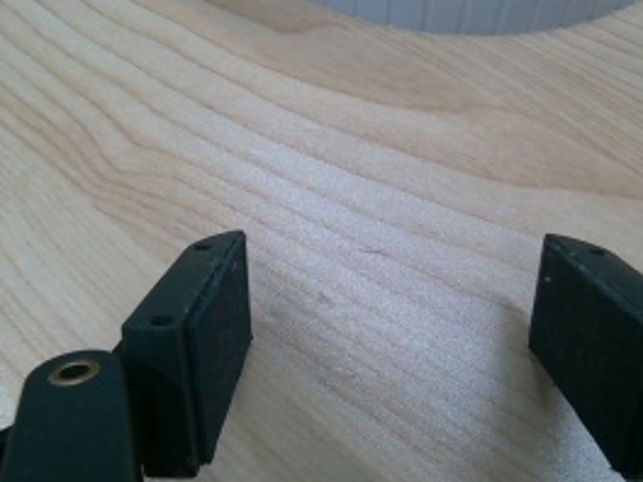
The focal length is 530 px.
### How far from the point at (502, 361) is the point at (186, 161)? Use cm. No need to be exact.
Around 9 cm.

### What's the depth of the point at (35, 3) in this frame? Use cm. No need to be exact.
Around 16 cm.

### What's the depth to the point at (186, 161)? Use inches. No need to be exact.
Around 5 in.

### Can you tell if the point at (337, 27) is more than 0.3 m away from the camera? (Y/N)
N.

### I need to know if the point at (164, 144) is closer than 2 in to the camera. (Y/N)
N.

